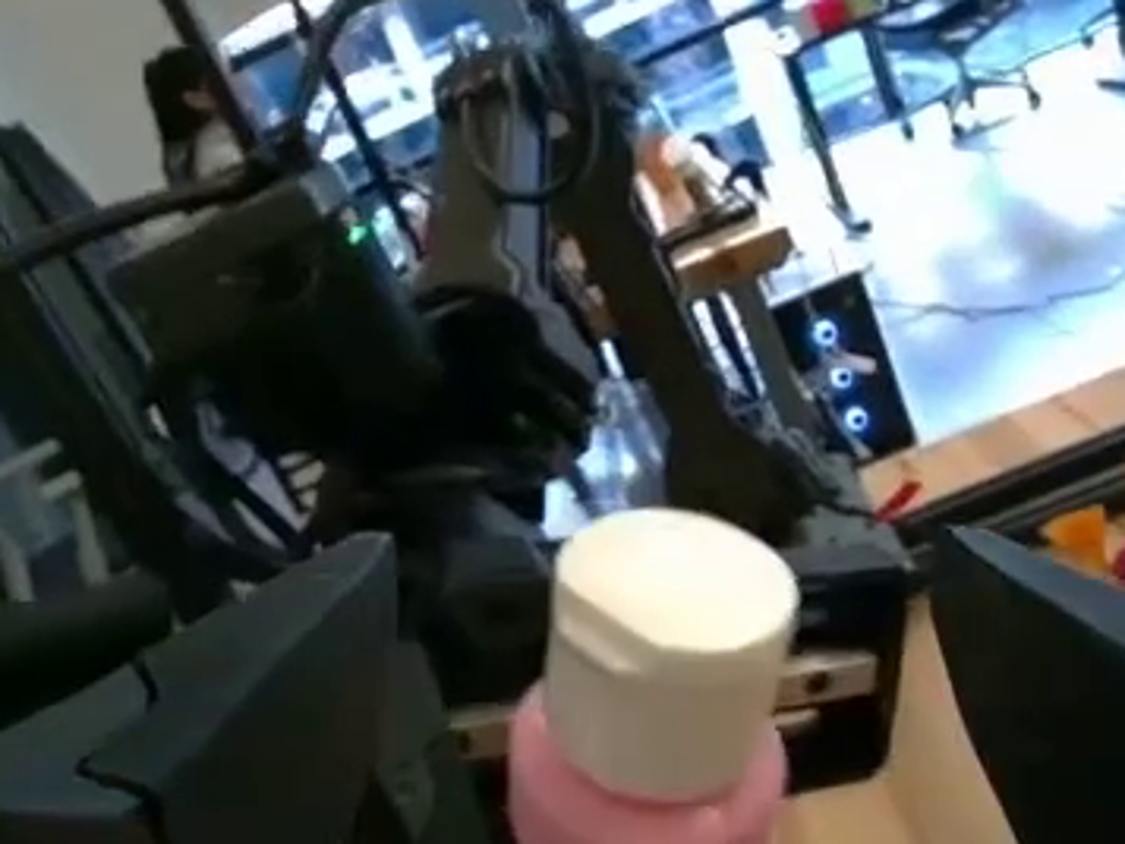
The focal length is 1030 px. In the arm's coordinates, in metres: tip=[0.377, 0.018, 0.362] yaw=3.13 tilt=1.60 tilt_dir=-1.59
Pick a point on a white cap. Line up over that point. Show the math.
White cap: at (672, 599)
Where the gripper would land: (691, 580)
Error right in the image ~ -0.002 m
Error up in the image ~ -0.003 m
Image right, in the arm's axes = (cos(yaw), sin(yaw)) = (cos(3.13), sin(3.13)) = (-1.000, 0.012)
Image up, in the arm's axes = (-sin(yaw), cos(yaw)) = (-0.012, -1.000)
Move = error right * image right + error up * image up = -0.002 * (-1.000, 0.012) + (-0.003) * (-0.012, -1.000) = (0.002, 0.003) m
Target = tip + move = (0.377, 0.018) + (0.002, 0.003) = (0.379, 0.021) m
Distance to move = sqrt(0.002**2 + 0.003**2) = 0.004 m
Lined up already (within 0.02 m)? 0.004 < 0.02, so yes
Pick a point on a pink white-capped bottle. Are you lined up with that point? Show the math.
Pink white-capped bottle: at (644, 751)
Where the gripper would land: (691, 580)
Error right in the image ~ -0.011 m
Error up in the image ~ -0.010 m
Image right, in the arm's axes = (cos(yaw), sin(yaw)) = (cos(3.13), sin(3.13)) = (-1.000, 0.012)
Image up, in the arm's axes = (-sin(yaw), cos(yaw)) = (-0.012, -1.000)
Move = error right * image right + error up * image up = -0.011 * (-1.000, 0.012) + (-0.010) * (-0.012, -1.000) = (0.011, 0.010) m
Target = tip + move = (0.377, 0.018) + (0.011, 0.010) = (0.388, 0.028) m
Distance to move = sqrt(0.011**2 + 0.010**2) = 0.015 m
Lined up (within 0.02 m)? 0.015 < 0.02, so yes
